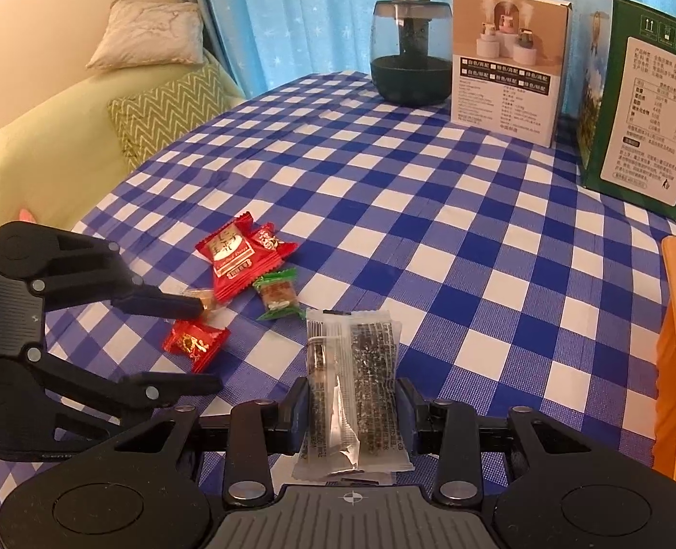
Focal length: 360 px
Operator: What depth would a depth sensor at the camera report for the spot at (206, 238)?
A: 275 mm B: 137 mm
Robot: A
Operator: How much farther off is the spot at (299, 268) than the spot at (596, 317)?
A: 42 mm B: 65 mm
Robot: B
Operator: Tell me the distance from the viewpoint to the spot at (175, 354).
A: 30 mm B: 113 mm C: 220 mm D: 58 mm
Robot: C
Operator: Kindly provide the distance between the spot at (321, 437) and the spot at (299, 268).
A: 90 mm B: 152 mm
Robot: B
